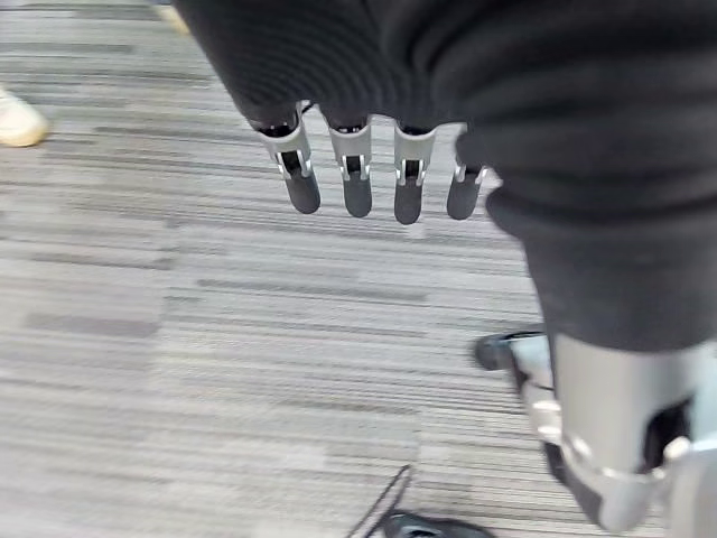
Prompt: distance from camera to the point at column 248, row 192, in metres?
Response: Maybe 0.67 metres.

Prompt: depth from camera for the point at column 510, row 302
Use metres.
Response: Approximately 0.61 metres.

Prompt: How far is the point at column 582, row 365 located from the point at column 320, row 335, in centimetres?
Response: Somewhere around 54 centimetres.

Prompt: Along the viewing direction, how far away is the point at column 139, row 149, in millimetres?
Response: Roughly 696 millimetres.

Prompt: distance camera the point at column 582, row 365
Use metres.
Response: Depth: 0.09 metres.

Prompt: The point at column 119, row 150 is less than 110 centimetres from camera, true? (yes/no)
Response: yes

